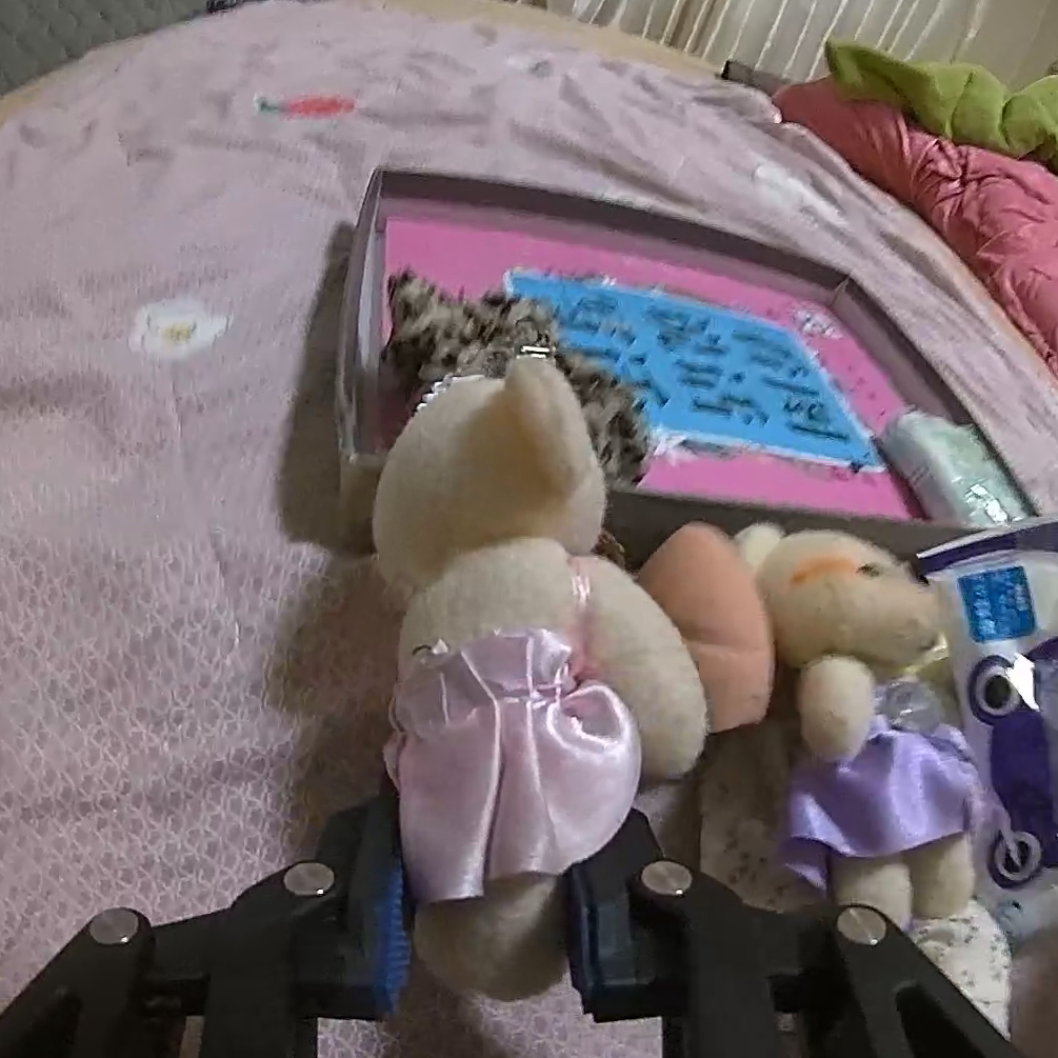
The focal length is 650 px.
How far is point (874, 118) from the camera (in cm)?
67.9
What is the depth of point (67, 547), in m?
0.14
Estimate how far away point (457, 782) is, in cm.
8.4
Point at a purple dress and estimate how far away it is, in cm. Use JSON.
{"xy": [886, 795], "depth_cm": 10.9}
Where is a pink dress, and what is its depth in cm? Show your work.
Pixel: (519, 654)
Edge pixels: (395, 782), (638, 736)
Span in the image = √((638 - 395)² + (782 - 736)²) = 247 px
Physical span ≈ 3.5 cm
Depth = focal length × physical span / span in the image = 650 × 3.5 / 247 = 9.2 cm
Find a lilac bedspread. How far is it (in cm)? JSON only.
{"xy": [24, 506], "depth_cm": 14.4}
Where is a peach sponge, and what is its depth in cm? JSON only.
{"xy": [714, 633], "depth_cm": 12.7}
